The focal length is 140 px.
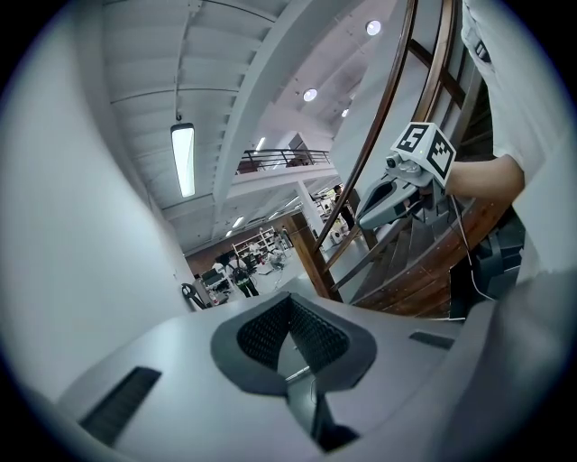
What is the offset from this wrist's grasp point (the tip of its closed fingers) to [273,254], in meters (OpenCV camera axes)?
(-0.532, 0.968, 5.079)

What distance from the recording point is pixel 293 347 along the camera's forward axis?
1.183 m

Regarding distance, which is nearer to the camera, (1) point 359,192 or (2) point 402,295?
(2) point 402,295

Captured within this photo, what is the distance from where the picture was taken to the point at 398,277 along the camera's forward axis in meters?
0.769

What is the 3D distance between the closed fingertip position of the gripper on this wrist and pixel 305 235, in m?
1.076

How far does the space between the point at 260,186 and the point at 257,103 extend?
222.0 centimetres

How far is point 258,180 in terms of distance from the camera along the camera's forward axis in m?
3.150

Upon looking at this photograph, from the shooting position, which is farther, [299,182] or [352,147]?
[299,182]

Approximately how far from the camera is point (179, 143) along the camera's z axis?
0.798 m

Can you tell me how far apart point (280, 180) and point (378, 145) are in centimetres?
249.4

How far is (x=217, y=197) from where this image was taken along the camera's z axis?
2.433 m

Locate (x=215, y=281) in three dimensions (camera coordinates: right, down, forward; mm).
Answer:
(-2594, 1894, 4389)

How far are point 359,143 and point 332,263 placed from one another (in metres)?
1.735

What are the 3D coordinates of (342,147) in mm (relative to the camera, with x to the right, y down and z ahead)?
(866, -1279, 1874)

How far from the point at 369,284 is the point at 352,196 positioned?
1335 mm

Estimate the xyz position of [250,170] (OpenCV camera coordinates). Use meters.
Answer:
(-1.008, -1.574, 3.483)

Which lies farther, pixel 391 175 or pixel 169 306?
pixel 169 306

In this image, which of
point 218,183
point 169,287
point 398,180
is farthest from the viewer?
point 218,183

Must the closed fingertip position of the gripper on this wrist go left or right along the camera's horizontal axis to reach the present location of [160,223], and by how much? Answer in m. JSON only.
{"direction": "left", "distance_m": 1.883}

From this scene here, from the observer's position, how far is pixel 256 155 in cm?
363.8

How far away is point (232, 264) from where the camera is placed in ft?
9.815

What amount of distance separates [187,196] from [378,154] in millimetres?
2673

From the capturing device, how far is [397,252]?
117.9 cm

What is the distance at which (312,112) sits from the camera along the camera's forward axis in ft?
15.432

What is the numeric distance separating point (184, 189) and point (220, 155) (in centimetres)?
66.9

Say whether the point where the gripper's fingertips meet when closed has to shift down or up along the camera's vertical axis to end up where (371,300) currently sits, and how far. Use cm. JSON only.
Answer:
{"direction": "down", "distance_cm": 56.6}

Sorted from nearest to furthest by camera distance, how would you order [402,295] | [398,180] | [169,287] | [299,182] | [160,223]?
[398,180] < [402,295] < [169,287] < [160,223] < [299,182]
